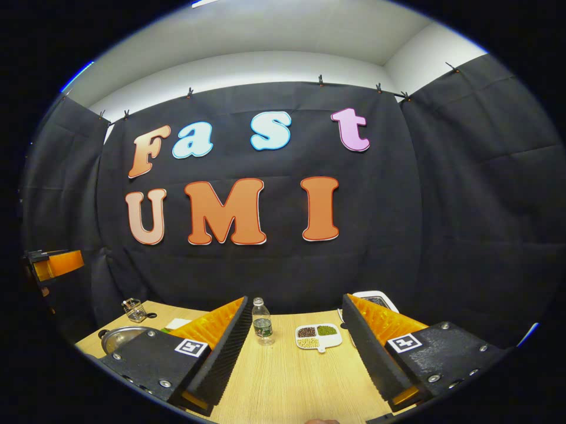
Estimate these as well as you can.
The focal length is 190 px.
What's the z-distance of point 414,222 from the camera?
Roughly 774 mm.
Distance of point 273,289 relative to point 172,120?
That's roughly 1121 mm.
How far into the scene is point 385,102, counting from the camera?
796 mm or so.
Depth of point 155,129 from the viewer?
I'd estimate 792 mm.
